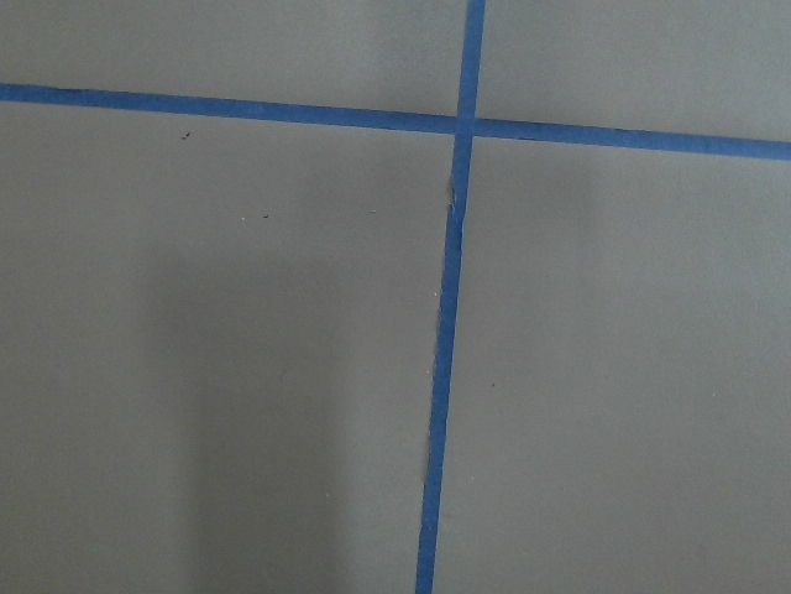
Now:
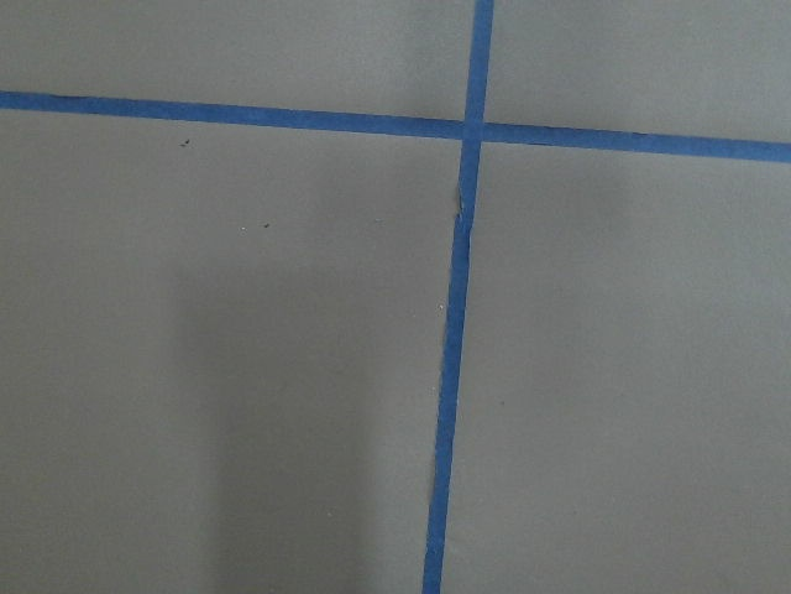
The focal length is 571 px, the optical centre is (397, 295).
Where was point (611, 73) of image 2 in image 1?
[595, 72]
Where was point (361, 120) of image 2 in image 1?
[358, 115]
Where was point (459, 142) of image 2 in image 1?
[451, 137]
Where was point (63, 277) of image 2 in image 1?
[65, 267]
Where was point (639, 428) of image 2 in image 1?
[621, 408]
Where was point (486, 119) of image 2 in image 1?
[477, 115]
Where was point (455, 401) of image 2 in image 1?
[448, 384]
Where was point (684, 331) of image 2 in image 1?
[663, 315]
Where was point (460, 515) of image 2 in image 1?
[453, 493]
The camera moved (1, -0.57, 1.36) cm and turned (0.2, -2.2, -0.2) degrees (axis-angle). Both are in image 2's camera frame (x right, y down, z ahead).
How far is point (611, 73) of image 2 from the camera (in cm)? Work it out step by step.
Same point in image 1: (595, 72)
Lens distortion: small
With the camera's turn undone = (595, 72) rotated by (-0.2, 2.2, 0.2) degrees = (620, 72)
Shift in x = 620 - 611 = 9 px, too small to triangulate
Depth by eye: about 30.7 cm
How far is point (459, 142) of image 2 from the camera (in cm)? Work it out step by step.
Same point in image 1: (451, 137)
Lens distortion: small
With the camera's turn undone = (451, 137) rotated by (-0.2, 2.2, 0.2) degrees = (474, 139)
Shift in x = 474 - 459 = 15 px
Pixels from centre = 474 - 397 = 77 px
Depth = (focal length * move right - pixels from centre * move ahead) / shift = (571 * 1 - 77 * 1.36) / 15 = (571 - 104.72) / 15 = 466.28 / 15 = 31.1 cm
